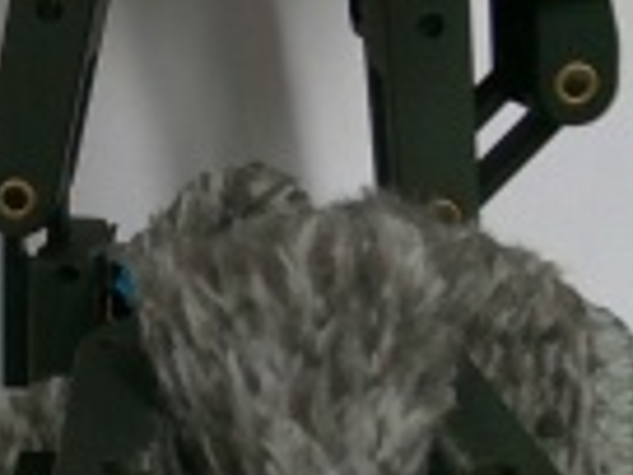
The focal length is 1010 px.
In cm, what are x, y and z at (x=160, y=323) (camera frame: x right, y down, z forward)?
(-1.3, 0.7, 8.2)

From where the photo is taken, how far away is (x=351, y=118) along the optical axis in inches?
8.54

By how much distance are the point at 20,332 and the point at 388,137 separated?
5.5cm

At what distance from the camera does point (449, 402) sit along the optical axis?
0.082 m

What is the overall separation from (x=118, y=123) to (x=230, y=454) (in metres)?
0.142

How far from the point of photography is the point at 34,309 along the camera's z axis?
0.129 metres

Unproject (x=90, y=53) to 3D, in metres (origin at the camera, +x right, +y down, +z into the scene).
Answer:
(-0.029, -0.023, 0.128)

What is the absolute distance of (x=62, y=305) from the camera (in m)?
0.130

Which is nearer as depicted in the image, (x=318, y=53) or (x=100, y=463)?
(x=100, y=463)

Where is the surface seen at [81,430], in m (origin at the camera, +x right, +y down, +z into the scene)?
(-0.019, 0.015, 0.077)

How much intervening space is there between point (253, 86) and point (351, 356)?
0.143 meters

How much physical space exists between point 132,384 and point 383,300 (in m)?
0.022

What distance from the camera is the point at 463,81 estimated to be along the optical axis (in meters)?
0.130

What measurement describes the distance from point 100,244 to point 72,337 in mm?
13

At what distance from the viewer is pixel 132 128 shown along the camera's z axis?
8.17 inches

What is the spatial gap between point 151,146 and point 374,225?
0.412 ft

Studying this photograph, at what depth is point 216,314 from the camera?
0.264 ft

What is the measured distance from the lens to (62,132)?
126mm

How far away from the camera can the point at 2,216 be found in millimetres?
126
